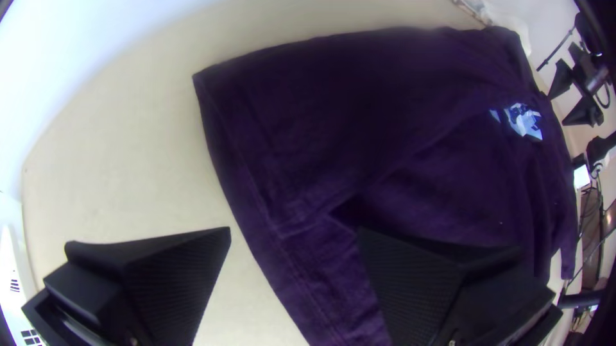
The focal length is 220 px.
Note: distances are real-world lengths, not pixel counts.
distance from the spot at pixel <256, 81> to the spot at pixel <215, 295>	14.6 cm
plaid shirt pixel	not visible
